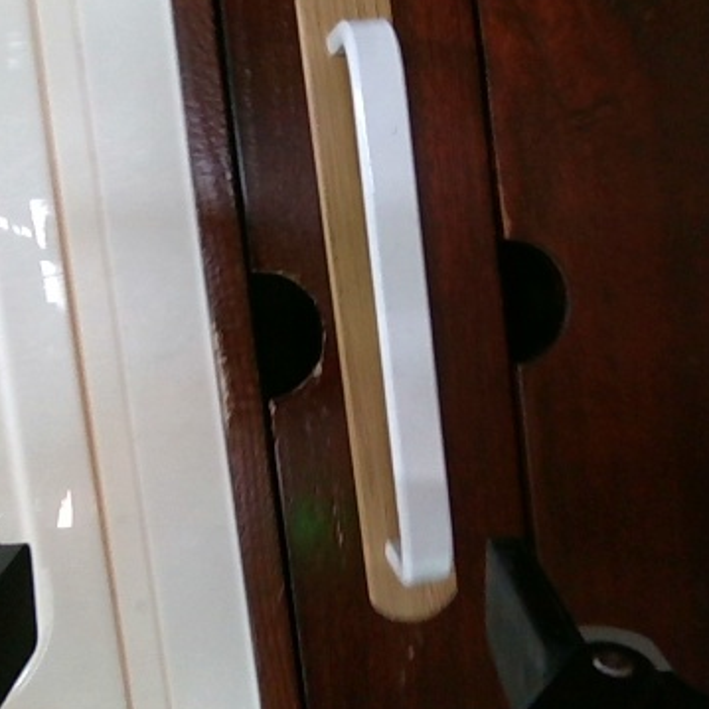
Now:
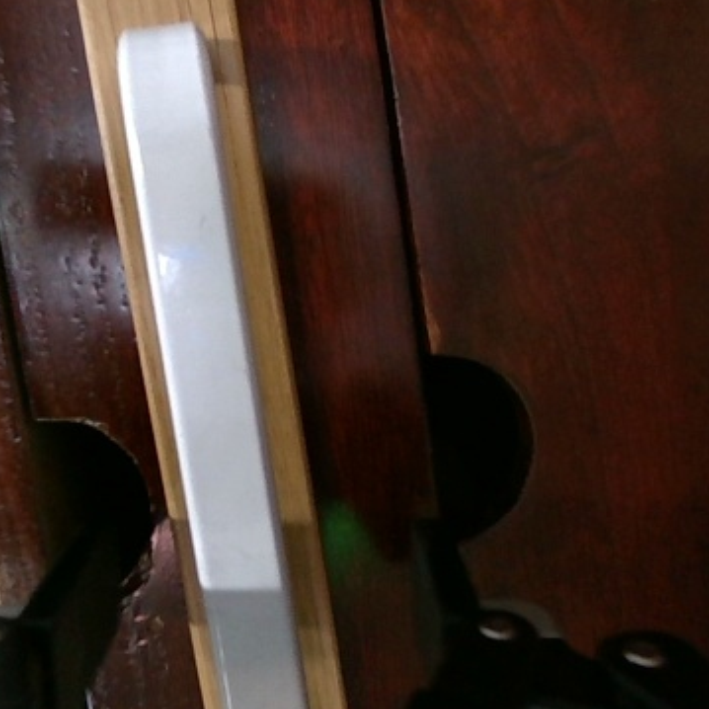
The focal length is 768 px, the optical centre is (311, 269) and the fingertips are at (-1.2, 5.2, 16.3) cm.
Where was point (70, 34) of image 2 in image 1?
[288, 25]
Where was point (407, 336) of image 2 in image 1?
[490, 228]
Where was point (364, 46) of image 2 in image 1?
[467, 40]
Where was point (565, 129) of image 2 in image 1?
[592, 98]
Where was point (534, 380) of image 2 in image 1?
[569, 260]
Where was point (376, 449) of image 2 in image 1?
[467, 300]
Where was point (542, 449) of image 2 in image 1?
[573, 306]
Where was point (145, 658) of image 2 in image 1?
[314, 434]
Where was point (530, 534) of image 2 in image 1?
[565, 362]
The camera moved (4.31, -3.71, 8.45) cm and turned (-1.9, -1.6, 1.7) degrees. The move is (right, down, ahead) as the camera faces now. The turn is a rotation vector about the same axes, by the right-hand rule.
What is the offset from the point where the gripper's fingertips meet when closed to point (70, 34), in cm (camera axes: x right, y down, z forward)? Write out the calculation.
Match in image 1: (288, 25)
Lens distortion: small
Without the rotation = (288, 25) rotated by (1.9, 1.6, -1.7) degrees = (302, -3)
Parallax in x = 302 − 70 = 232 px
Pixels from centre = 302 − 311 = -9 px
Depth = (focal length × move right − pixels from centre × move ahead) ÷ parallax = (768 × 4.31 − (-9) × 8.45) ÷ 232 = (3310.08 − (-76.05)) ÷ 232 = 3386.13 ÷ 232 = 14.6 cm
Right of the camera = (x − centre x) × depth ÷ focal length = (70 − 311) × 14.6 ÷ 768 = -4.6 cm
Down from the camera = (y − centre y) × depth ÷ focal length = (34 − 269) × 14.6 ÷ 768 = -4.5 cm
Offset = (right, down, depth) − fingertips = (-4.6, -4.5, 14.6) − (-1.2, 5.2, 16.3) = (-3.4, -9.7, -1.7) cm
Between the fingers? no
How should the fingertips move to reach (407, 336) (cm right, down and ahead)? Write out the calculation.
Match in image 1: (490, 228)
Lens distortion: small
Without the rotation = (490, 228) rotated by (1.9, 1.6, -1.7) degrees = (512, 196)
Parallax in y = 196 − 336 = -140 px
Pixels from centre = 196 − 269 = -73 px
Depth = (focal length × move down − pixels from centre × move ahead) ÷ parallax = (768 × (-3.71) − (-73) × 8.45) ÷ (-140) = (-2849.28 − (-616.85)) ÷ (-140) = -2232.43 ÷ (-140) = 15.9 cm
Right of the camera = (x − centre x) × depth ÷ focal length = (407 − 311) × 15.9 ÷ 768 = 2.0 cm
Down from the camera = (y − centre y) × depth ÷ focal length = (336 − 269) × 15.9 ÷ 768 = 1.4 cm
Offset = (right, down, depth) − fingertips = (2.0, 1.4, 15.9) − (-1.2, 5.2, 16.3) = (3.2, -3.8, -0.4) cm
Between the fingers? no
